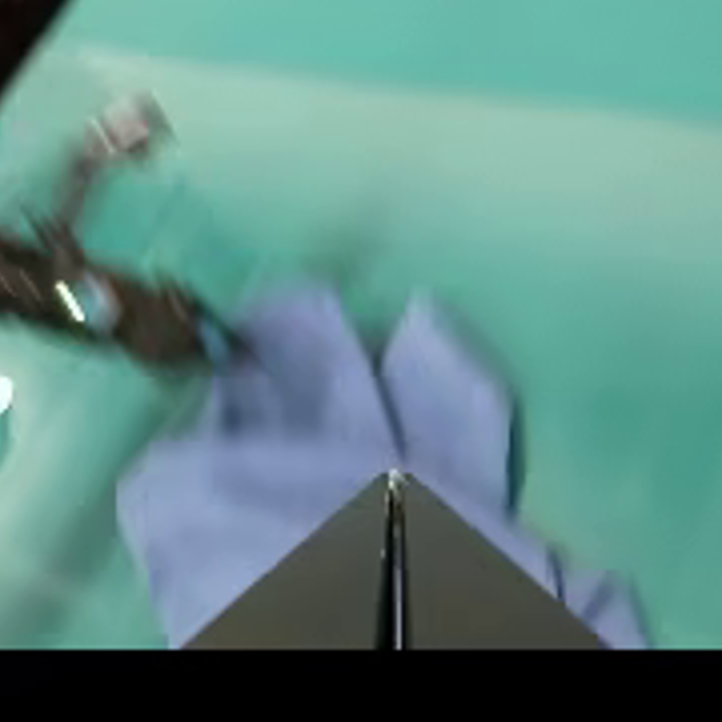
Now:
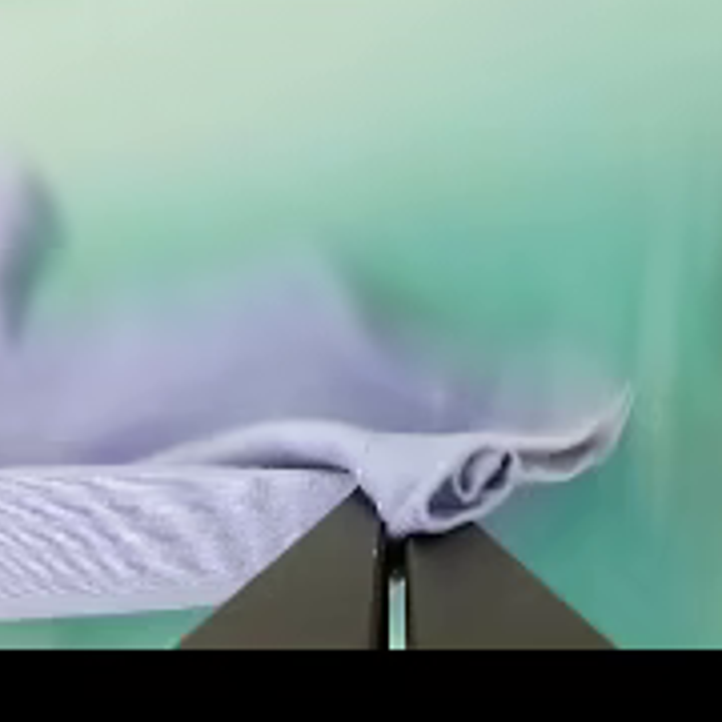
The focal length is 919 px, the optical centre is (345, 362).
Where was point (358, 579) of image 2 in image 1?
on the gripper
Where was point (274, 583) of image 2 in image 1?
on the gripper
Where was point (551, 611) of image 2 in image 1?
on the gripper
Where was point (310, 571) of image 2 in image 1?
on the gripper
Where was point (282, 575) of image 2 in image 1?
on the gripper
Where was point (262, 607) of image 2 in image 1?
on the gripper
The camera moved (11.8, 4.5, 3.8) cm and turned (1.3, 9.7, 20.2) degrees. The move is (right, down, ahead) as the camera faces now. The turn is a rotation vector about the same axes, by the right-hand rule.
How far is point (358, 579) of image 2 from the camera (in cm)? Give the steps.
In image 1: it moves with the camera, so can't triangulate
Depth ≈ 12.2 cm
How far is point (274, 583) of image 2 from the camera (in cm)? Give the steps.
In image 1: it moves with the camera, so can't triangulate
Depth ≈ 11.9 cm
